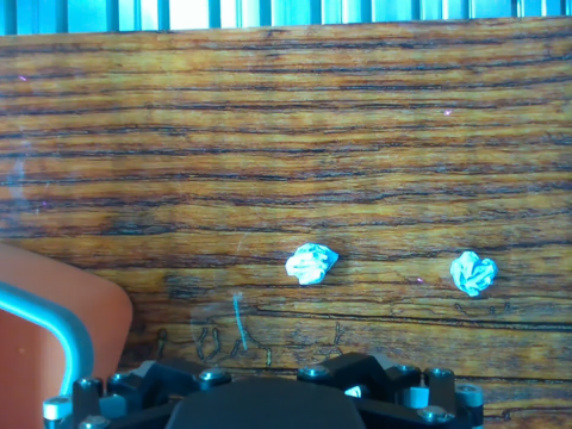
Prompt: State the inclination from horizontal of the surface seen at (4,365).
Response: 0 deg.

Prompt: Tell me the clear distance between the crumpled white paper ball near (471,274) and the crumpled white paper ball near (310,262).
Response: 89 millimetres.

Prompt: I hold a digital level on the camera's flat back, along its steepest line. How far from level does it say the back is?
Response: 3 deg.

